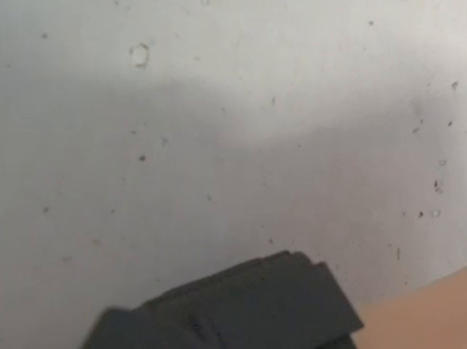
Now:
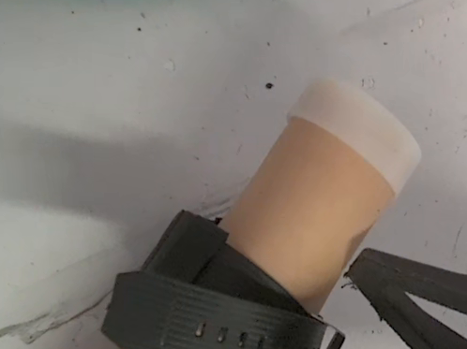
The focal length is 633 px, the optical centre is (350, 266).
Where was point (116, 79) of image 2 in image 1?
out of view
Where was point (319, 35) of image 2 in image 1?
out of view
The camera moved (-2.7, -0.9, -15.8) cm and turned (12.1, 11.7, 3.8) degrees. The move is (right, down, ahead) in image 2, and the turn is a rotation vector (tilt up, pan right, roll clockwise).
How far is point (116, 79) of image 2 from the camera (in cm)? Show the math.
Same point in image 1: out of view, so can't triangulate
Estimated depth ≈ 23.1 cm
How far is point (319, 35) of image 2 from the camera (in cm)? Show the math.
Same point in image 1: out of view, so can't triangulate
Estimated depth ≈ 29.7 cm
